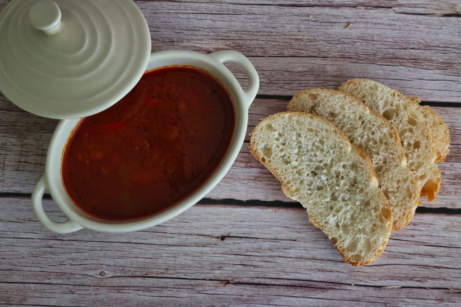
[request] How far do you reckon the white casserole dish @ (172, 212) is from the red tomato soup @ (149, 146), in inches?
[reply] The distance of the white casserole dish @ (172, 212) from the red tomato soup @ (149, 146) is about 2.0 in.
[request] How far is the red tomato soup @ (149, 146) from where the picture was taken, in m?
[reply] The camera is separated from the red tomato soup @ (149, 146) by 0.291 m.
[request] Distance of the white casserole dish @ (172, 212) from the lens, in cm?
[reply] In this image, the depth of the white casserole dish @ (172, 212) is roughly 27.3 cm.
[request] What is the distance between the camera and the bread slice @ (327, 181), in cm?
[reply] Measured from the camera, the bread slice @ (327, 181) is 31.1 cm away.
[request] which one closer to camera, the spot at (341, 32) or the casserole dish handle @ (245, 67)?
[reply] Between the spot at (341, 32) and the casserole dish handle @ (245, 67), the one that comes first in depth is the casserole dish handle @ (245, 67).
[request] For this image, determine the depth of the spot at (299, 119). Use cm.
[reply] The camera sees the spot at (299, 119) at a depth of 31.0 cm.
